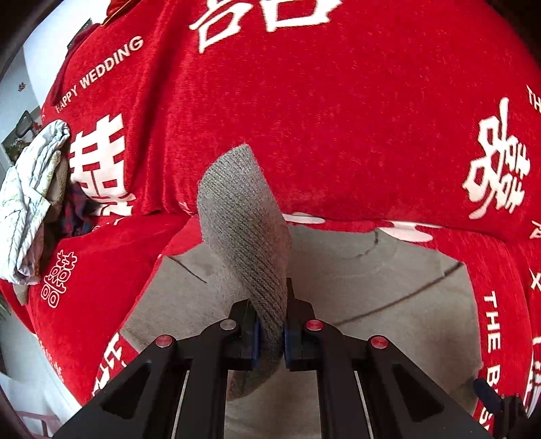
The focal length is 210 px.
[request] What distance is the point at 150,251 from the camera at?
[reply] Depth: 14.9 inches.
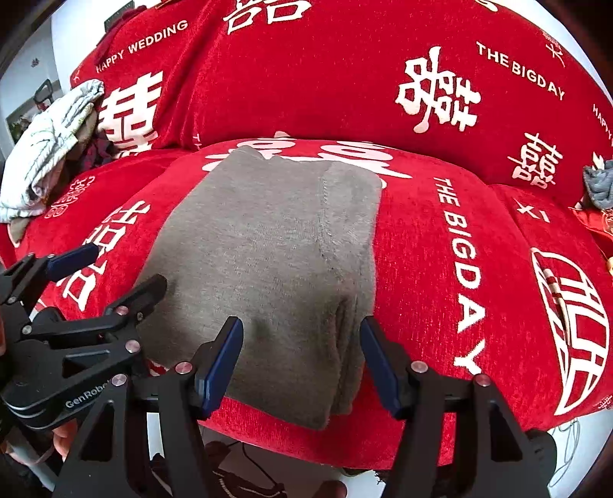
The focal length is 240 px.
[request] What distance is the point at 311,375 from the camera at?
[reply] Depth: 5.0 inches.
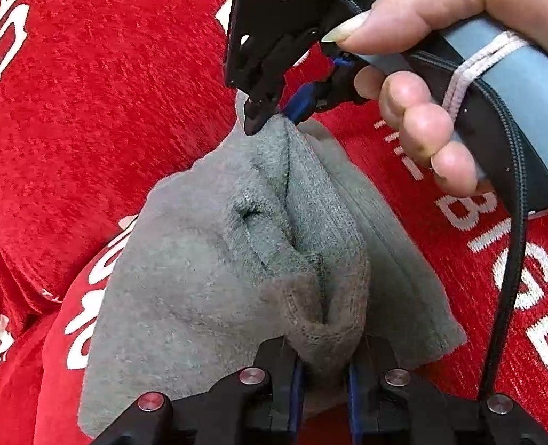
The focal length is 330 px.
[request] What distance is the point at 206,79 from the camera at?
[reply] Depth: 12.9 inches.
